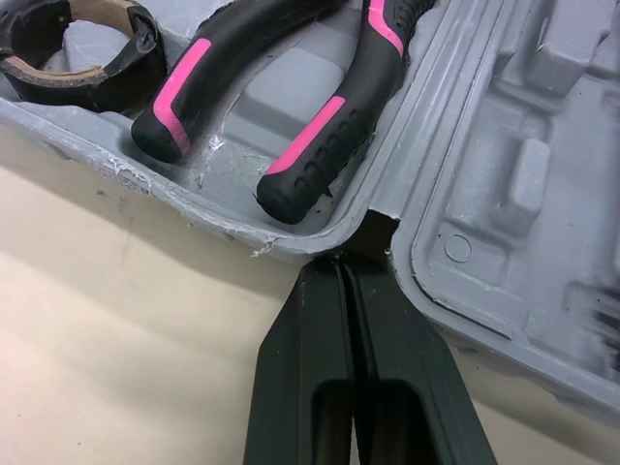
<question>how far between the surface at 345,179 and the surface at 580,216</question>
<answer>2.7 inches</answer>
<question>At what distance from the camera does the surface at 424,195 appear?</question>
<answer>3.4 inches</answer>
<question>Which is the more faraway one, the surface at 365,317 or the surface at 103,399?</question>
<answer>The surface at 103,399</answer>
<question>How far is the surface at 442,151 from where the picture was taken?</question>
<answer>3.6 inches</answer>
